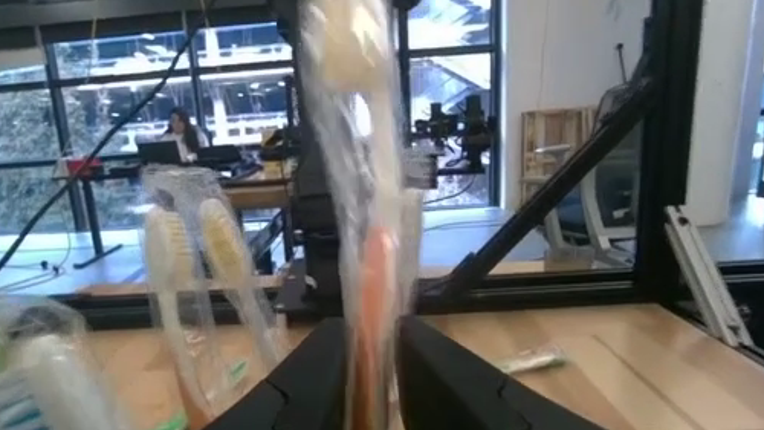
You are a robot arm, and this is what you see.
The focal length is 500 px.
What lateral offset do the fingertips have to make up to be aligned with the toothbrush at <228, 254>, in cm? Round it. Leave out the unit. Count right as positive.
-4
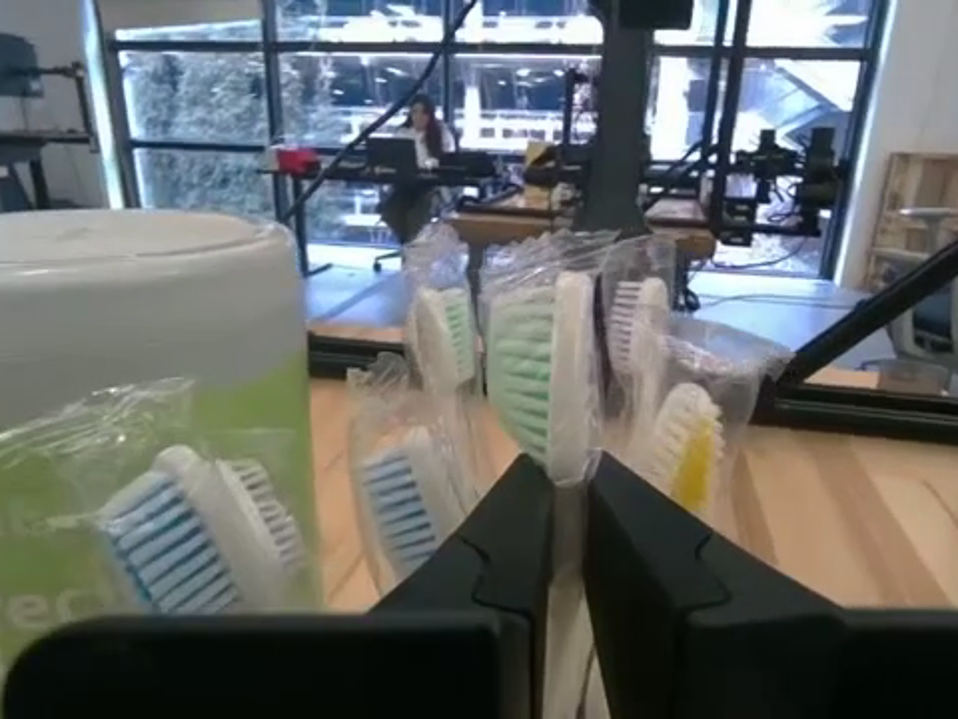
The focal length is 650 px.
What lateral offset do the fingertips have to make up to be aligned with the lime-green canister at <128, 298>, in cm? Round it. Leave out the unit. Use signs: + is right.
-9
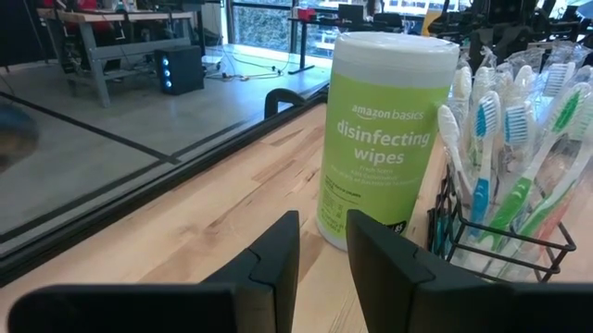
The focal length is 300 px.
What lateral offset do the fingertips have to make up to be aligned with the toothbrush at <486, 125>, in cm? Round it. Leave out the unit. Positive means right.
12
